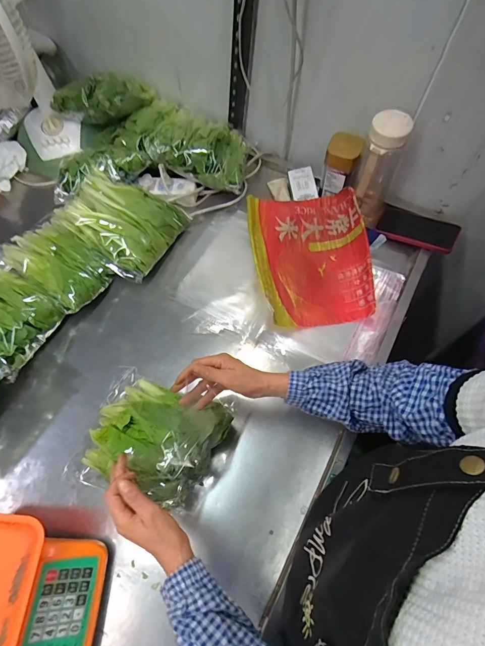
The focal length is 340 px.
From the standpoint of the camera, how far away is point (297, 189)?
751 millimetres

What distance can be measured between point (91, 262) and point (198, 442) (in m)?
0.411

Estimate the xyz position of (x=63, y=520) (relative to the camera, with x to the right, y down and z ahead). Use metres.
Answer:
(-0.285, 0.318, 0.505)

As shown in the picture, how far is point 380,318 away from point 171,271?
1.384 ft

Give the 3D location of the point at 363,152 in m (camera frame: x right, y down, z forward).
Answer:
(0.214, -0.296, 0.643)

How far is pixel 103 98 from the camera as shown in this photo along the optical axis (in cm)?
76.2

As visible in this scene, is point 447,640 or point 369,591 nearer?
point 447,640

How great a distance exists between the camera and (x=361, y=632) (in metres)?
0.213

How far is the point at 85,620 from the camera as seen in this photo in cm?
41.3

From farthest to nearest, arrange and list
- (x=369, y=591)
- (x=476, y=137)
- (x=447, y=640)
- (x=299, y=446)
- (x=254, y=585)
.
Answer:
(x=476, y=137), (x=299, y=446), (x=254, y=585), (x=369, y=591), (x=447, y=640)

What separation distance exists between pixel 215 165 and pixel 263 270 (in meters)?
0.263

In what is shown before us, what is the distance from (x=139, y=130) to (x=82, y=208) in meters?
0.244

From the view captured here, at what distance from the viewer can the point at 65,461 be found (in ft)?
1.809

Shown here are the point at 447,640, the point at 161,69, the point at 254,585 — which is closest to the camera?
the point at 447,640

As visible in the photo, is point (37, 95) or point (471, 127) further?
point (37, 95)

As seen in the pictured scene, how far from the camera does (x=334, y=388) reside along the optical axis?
1.514ft

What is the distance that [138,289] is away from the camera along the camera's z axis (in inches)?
27.75

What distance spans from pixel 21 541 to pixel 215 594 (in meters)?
0.255

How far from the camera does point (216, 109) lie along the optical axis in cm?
80.8

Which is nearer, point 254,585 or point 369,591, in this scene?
point 369,591

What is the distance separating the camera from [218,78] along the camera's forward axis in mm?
757

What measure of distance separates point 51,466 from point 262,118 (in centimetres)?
78.8

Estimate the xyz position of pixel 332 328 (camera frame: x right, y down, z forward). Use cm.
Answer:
(17.0, 1.7, 64.2)
